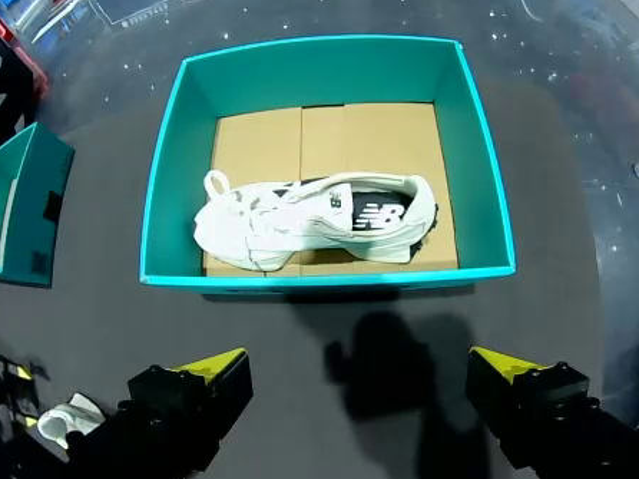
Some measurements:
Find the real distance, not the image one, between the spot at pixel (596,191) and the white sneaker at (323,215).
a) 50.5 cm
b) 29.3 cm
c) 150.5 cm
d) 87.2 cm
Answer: a
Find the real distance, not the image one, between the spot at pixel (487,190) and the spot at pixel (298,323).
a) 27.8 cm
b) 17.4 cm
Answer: a
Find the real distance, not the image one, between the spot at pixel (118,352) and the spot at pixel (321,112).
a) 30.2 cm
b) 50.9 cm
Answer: b
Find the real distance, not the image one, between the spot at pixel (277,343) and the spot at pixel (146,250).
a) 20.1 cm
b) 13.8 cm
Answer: a
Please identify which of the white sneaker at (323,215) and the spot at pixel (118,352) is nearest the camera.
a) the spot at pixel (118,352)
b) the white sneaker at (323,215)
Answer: b
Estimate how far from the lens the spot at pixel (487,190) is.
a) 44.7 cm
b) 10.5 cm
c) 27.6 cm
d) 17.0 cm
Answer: c
